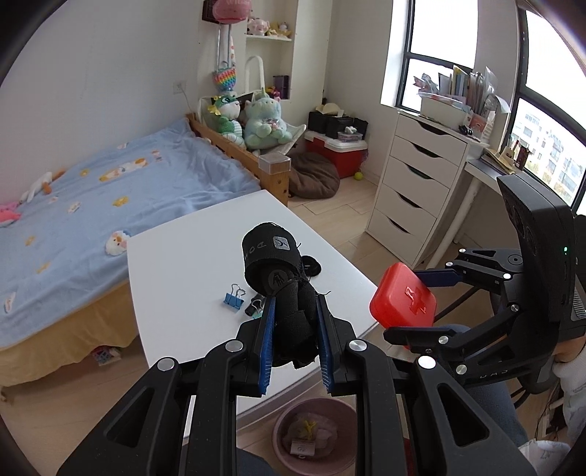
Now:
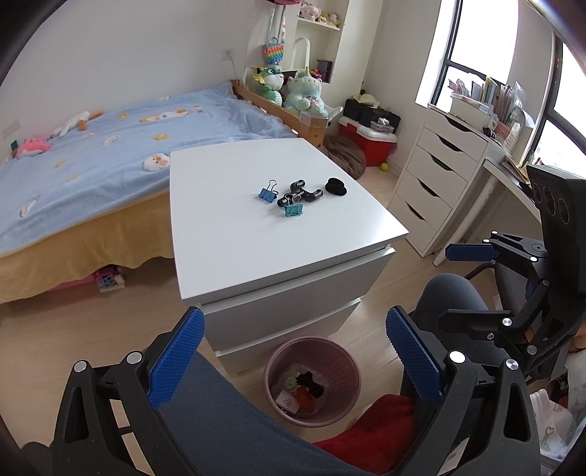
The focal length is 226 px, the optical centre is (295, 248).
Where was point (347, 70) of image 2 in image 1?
[305, 81]
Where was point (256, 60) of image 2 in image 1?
[209, 89]
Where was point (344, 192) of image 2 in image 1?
[319, 271]
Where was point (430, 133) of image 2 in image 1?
[403, 140]
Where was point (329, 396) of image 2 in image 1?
[338, 437]
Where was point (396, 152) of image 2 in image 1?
[369, 158]
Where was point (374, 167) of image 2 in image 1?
[348, 178]
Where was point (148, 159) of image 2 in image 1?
[109, 240]
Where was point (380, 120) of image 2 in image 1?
[347, 129]
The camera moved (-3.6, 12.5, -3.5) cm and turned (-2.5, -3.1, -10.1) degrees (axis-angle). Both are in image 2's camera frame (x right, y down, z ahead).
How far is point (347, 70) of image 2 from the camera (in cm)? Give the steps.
In image 1: (305, 81)
Lens distortion: too large to triangulate
Estimated depth: about 131.6 cm
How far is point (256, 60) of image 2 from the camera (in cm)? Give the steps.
In image 1: (209, 89)
Lens distortion: too large to triangulate
Estimated depth: about 104.6 cm
